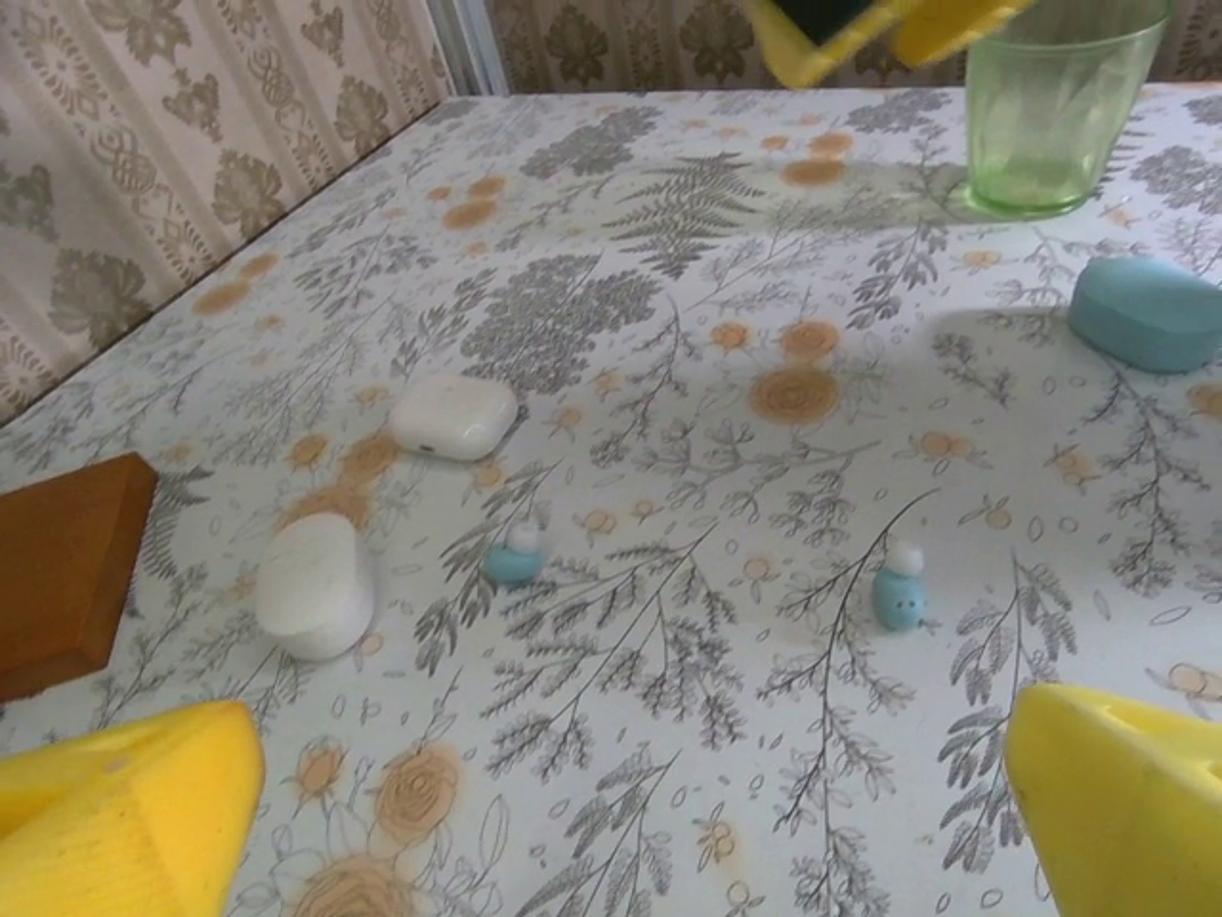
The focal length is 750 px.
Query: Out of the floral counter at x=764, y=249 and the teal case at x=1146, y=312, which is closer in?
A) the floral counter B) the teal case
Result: B) the teal case
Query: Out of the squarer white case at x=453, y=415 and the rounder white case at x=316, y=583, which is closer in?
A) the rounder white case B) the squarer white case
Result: A) the rounder white case
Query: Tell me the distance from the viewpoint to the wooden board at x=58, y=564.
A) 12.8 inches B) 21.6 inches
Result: A) 12.8 inches
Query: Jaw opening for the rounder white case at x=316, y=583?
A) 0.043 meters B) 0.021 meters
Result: A) 0.043 meters
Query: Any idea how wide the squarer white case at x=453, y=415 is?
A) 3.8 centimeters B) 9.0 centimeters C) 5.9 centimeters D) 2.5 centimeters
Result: C) 5.9 centimeters
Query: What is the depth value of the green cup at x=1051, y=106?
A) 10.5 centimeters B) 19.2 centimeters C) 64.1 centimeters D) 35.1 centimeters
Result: D) 35.1 centimeters
